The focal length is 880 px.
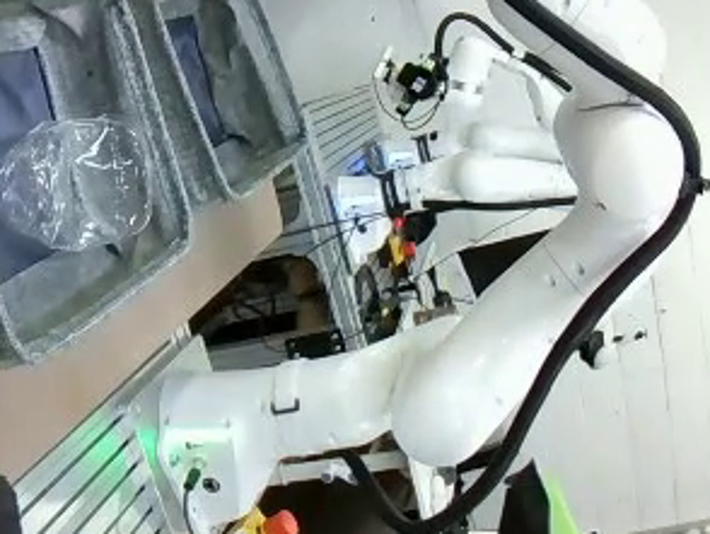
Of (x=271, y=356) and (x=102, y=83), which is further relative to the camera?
(x=271, y=356)

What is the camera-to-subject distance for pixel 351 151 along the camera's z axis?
254.8 cm

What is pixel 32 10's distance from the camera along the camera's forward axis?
614mm

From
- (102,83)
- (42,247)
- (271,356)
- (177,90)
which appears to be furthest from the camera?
(271,356)

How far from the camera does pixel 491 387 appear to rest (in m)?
0.886

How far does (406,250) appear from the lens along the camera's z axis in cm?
242.9

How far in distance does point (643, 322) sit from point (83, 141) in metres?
3.381

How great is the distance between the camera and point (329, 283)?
7.089 feet

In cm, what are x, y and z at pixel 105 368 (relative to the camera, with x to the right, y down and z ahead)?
(-19.8, 8.2, 67.5)

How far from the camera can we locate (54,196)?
594mm

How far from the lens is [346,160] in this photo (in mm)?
2410

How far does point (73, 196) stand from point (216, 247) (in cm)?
32.5

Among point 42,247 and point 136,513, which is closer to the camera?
point 42,247

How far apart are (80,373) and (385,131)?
7.431 feet

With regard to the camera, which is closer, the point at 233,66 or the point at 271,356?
the point at 233,66

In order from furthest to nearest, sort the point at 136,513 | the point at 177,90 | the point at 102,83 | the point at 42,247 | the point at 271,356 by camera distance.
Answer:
1. the point at 271,356
2. the point at 136,513
3. the point at 177,90
4. the point at 102,83
5. the point at 42,247

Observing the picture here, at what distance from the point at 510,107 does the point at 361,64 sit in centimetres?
157.2

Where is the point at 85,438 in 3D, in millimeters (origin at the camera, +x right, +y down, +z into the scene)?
(-280, 182, 877)

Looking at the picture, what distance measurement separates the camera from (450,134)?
2147 millimetres

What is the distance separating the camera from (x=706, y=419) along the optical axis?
3.759 meters

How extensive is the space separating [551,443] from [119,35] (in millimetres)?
3558

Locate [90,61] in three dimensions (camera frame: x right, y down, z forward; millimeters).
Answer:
(-208, -165, 663)

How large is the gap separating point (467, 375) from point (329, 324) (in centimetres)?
134.5
